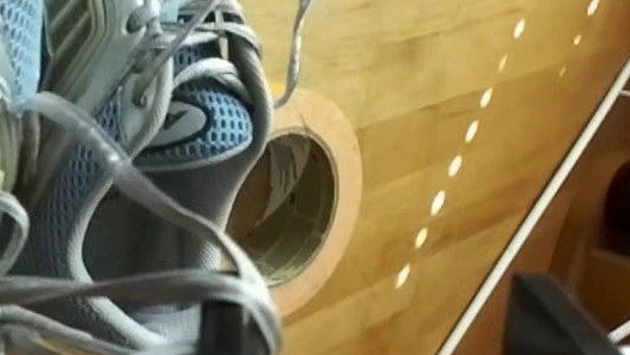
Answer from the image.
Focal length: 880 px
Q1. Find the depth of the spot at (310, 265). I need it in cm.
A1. 45.2

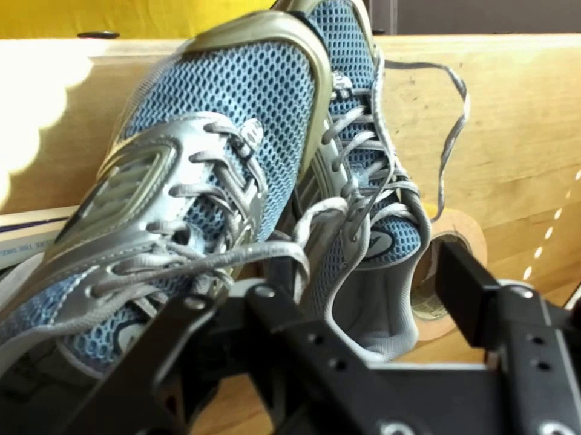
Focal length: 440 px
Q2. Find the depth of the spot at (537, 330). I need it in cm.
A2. 9.9

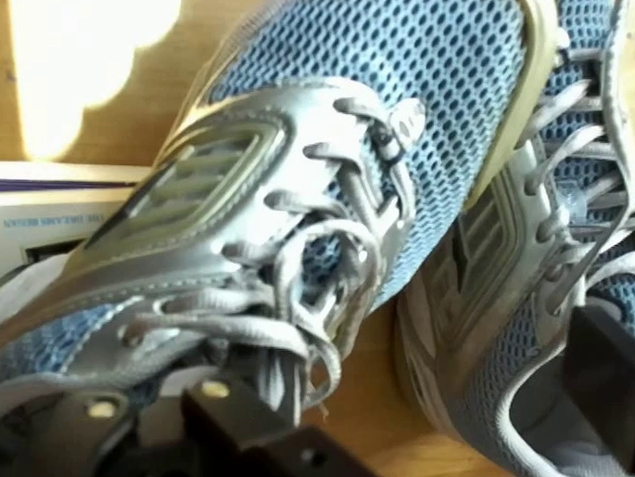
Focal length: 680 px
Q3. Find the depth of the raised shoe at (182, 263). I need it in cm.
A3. 15.9

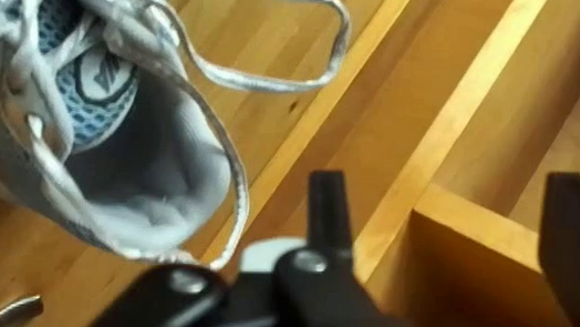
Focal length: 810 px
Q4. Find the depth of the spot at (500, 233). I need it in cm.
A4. 40.2

